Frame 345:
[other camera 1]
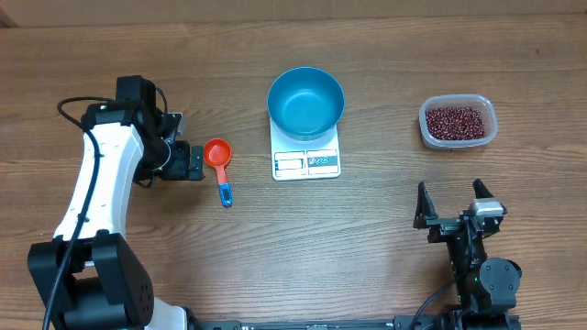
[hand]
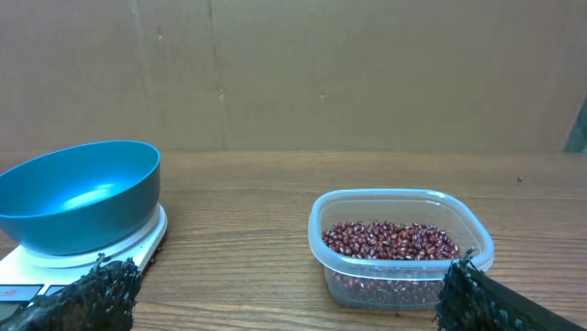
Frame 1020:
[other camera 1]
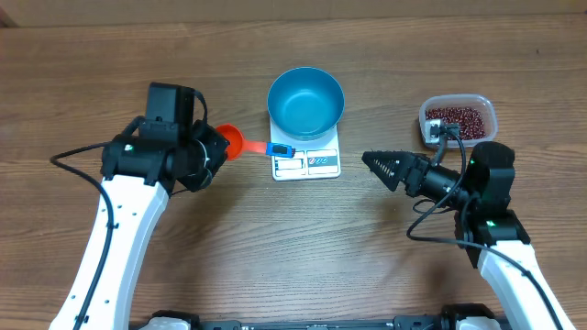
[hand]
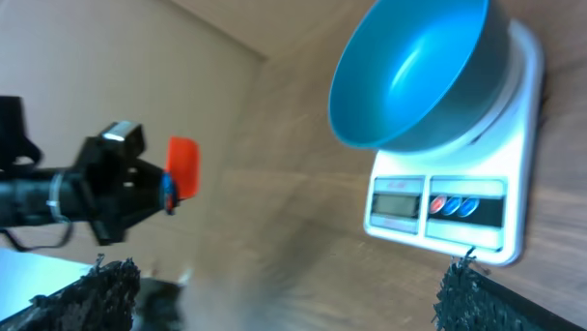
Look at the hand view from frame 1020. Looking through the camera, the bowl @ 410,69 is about thirty-three centimetres away.
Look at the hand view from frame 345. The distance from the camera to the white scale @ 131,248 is thirty-four centimetres.
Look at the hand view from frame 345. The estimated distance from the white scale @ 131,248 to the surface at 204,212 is twelve centimetres.
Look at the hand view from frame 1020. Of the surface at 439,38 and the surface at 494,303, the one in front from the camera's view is the surface at 494,303.
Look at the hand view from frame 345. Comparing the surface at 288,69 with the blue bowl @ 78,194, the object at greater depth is the surface at 288,69.
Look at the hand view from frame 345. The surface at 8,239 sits forty centimetres from the camera.
